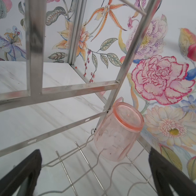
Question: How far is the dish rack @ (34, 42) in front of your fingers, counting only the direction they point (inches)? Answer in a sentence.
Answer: The approach depth from the fingertips to the dish rack @ (34, 42) is about 1.6 in.

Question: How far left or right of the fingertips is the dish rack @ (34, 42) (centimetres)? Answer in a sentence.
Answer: The lateral offset of the dish rack @ (34, 42) from the gripper fingertips is 4.9 cm left.

